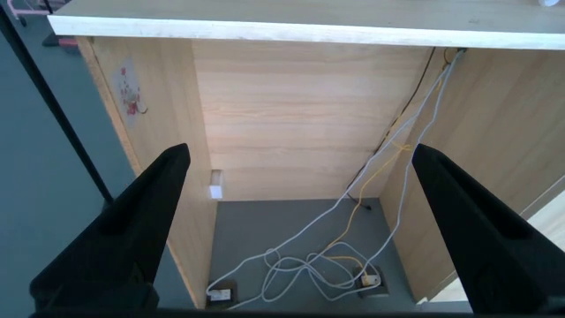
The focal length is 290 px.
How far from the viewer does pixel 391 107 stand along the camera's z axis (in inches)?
37.68

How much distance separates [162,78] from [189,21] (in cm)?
29.3

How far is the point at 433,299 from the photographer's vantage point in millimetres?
963

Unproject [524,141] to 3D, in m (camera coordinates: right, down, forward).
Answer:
(0.518, -0.053, 0.635)

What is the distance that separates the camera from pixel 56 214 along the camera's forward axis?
120.2 cm

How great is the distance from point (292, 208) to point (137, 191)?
115.7 cm

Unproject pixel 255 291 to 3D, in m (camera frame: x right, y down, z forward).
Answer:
(-0.096, 0.436, 1.028)

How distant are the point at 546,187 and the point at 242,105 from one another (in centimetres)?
76.1

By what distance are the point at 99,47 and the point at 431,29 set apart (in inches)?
13.70

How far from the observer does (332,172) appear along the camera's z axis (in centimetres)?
116.7

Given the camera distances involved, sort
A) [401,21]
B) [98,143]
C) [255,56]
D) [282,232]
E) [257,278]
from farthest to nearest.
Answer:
[98,143], [282,232], [257,278], [255,56], [401,21]

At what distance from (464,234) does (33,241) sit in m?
1.46

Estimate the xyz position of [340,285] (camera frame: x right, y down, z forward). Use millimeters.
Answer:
(203, 426, 1055)

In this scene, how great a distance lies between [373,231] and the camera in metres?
1.20

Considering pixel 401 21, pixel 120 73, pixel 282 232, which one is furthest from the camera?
pixel 282 232

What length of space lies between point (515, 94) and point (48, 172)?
68.05 inches

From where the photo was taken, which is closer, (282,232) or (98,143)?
(282,232)

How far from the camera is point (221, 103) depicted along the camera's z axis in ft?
2.95

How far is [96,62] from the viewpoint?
0.32m

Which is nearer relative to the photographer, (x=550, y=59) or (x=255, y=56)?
(x=550, y=59)

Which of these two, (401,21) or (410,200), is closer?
(401,21)

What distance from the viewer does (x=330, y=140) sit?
104.7 cm

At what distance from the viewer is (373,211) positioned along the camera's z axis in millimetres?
1253
